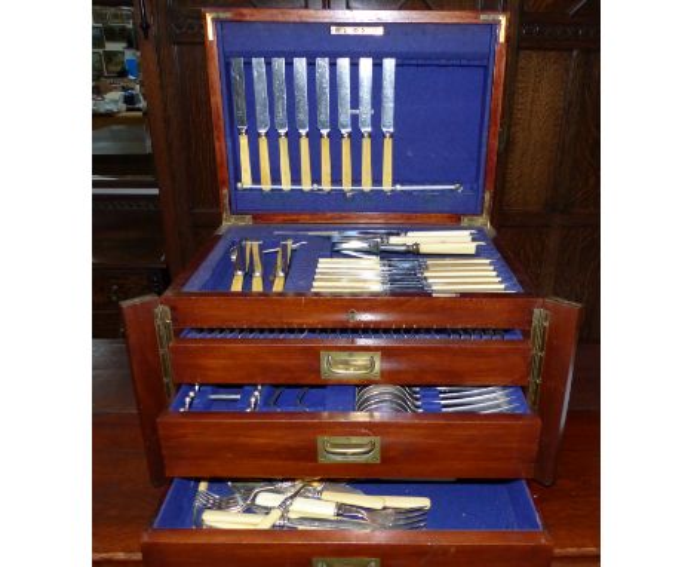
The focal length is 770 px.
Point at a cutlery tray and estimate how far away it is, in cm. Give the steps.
Pixel: (341, 438)
Opposite edges: (157, 429), (537, 444)
Size in the image = √((537 - 157)² + (444 - 429)²) = 380 px
True size ≈ 44.3 cm
Depth = focal length · true size / size in the image = 770 · 44.3 / 380 = 89.8 cm
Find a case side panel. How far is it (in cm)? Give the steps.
Pixel: (146, 376)
Opposite edges: (138, 297), (157, 484)
Size in the image = √((157 - 138)² + (484 - 297)²) = 188 px
True size ≈ 22.8 cm
Depth = focal length · true size / size in the image = 770 · 22.8 / 188 = 93.4 cm
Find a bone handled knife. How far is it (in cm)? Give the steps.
Pixel: (303, 119)
Opposite edges: (298, 58), (307, 190)
Size in the image = √((307 - 298)² + (190 - 58)²) = 132 px
True size ≈ 19.6 cm
Depth = focal length · true size / size in the image = 770 · 19.6 / 132 = 114.3 cm
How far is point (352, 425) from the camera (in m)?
0.89
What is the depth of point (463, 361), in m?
0.93
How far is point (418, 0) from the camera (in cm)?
142.1
